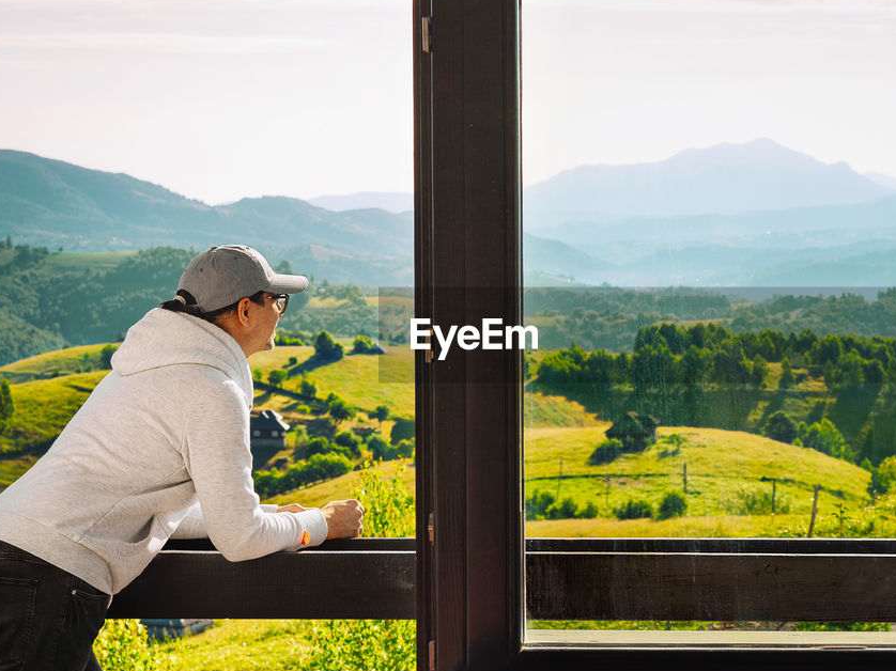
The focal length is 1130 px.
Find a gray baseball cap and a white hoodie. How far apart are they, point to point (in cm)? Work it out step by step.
Gray baseball cap: pixel (232, 277), depth ≈ 247.4 cm
White hoodie: pixel (152, 464), depth ≈ 232.7 cm
Offset across the image ≈ 41.0 cm
Depth offset = 247.4 - 232.7 = 14.7 cm
Total distance = √(offset across the image² + depth offset²) = √(41.0² + 14.7²) = 43.6 cm
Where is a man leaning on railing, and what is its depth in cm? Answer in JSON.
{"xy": [127, 513], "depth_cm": 232.4}
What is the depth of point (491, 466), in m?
2.136
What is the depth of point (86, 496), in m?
2.284
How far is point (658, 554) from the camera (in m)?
2.230
